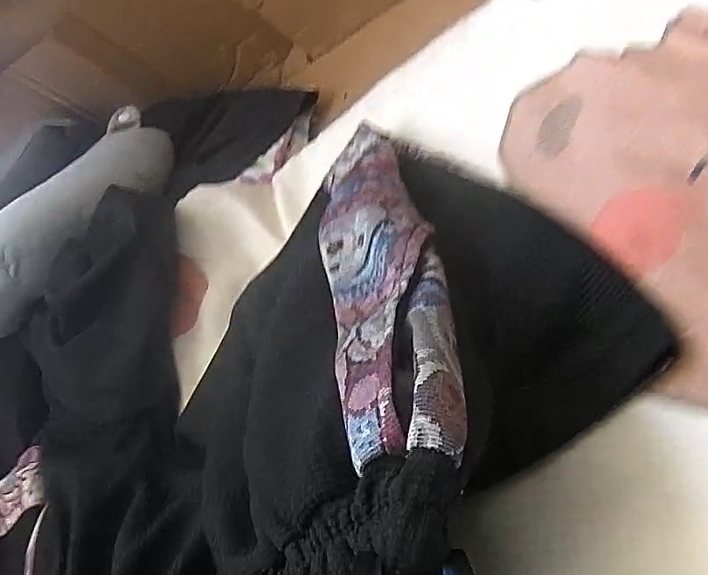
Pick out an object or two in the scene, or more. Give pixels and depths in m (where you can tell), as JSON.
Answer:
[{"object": "bunched elastic waistband", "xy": [361, 521]}, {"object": "smooth grey curved cushion", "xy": [29, 250], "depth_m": 0.442}]

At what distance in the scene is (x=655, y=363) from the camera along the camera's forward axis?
0.187 m

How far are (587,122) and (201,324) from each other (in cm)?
24.8

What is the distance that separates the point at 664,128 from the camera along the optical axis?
0.225 metres

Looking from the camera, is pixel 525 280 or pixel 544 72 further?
pixel 544 72

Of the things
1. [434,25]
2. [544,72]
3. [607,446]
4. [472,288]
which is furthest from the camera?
[434,25]

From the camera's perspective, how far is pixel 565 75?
0.913ft

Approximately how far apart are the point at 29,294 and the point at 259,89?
0.262m

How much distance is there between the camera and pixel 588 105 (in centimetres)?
26.0

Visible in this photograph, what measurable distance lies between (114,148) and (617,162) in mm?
407

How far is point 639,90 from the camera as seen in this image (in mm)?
241

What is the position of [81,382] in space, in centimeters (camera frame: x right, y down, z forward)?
(-18.1, 5.6, 40.1)

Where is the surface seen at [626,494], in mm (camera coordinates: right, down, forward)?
(83, 61, 177)

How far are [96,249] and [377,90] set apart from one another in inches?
8.17

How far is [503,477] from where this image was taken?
210 mm

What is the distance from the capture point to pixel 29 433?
0.470 m

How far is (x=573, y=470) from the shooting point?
194 mm

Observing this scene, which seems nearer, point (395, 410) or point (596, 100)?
point (395, 410)
